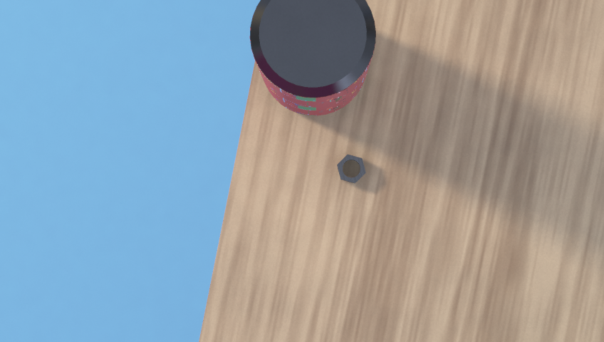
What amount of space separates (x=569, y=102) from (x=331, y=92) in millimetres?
177

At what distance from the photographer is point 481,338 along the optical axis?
2.728ft

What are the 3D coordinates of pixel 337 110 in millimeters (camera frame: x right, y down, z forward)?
(18, -30, 835)

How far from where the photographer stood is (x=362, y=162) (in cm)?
82.8

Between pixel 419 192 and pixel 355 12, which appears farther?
pixel 419 192

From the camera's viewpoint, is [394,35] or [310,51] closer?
[310,51]

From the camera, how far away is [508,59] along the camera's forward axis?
835 millimetres

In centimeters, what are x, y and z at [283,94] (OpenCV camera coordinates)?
(-0.8, -3.3, 73.4)

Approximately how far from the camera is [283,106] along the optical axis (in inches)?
32.91

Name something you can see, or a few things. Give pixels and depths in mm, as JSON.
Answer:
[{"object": "nut", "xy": [361, 167], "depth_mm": 828}]

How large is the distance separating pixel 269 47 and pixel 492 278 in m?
0.199

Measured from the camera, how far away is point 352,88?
2.431 ft

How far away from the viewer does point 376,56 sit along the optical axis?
2.743 ft

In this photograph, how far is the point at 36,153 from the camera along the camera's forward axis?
1.549 meters

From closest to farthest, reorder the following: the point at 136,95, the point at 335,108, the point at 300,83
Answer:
1. the point at 300,83
2. the point at 335,108
3. the point at 136,95

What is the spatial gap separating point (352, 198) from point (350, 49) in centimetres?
14.7

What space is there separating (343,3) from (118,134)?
34.15 inches

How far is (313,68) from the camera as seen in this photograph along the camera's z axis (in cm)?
70.2
